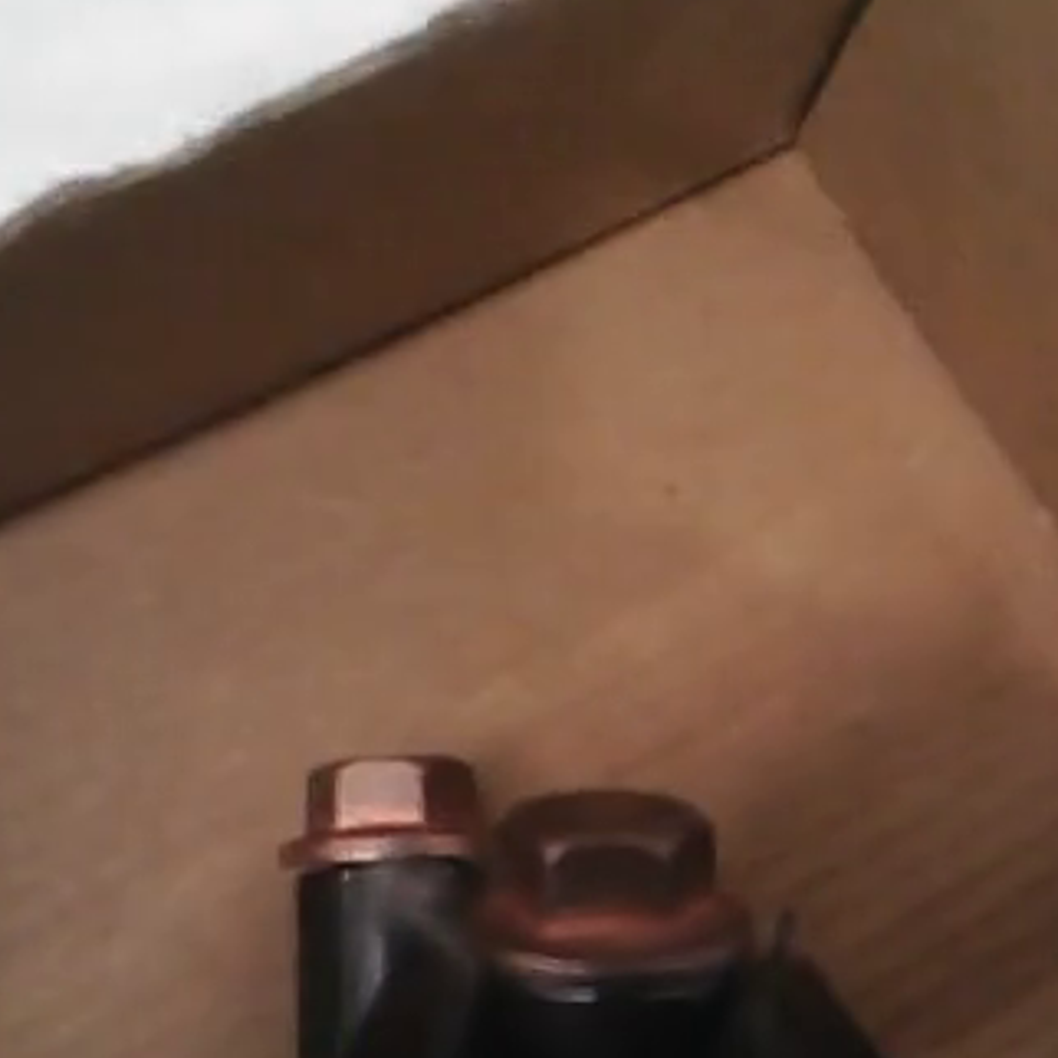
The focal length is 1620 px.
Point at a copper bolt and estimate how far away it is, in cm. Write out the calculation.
Location: (376, 806)
Edges: (307, 815), (477, 801)
Span in the image = √((477 − 307)² + (815 − 801)²) = 171 px
True span ≈ 1.5 cm
Depth = focal length × true span ÷ span in the image = 1620 × 1.5 ÷ 171 = 14.2 cm
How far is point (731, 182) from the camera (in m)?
0.179
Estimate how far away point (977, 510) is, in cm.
17.6
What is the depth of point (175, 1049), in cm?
15.5
